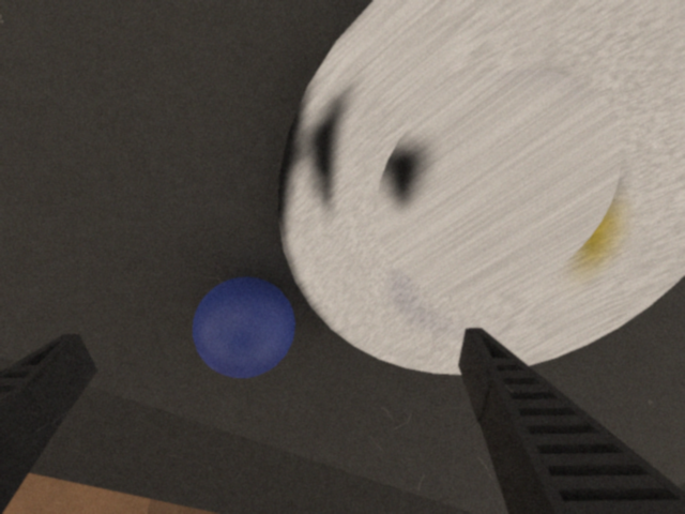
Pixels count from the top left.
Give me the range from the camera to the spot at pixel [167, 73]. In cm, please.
12.1 centimeters.
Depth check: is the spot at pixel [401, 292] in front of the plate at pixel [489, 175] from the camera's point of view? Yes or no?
No.
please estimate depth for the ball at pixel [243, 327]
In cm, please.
13.3 centimeters.
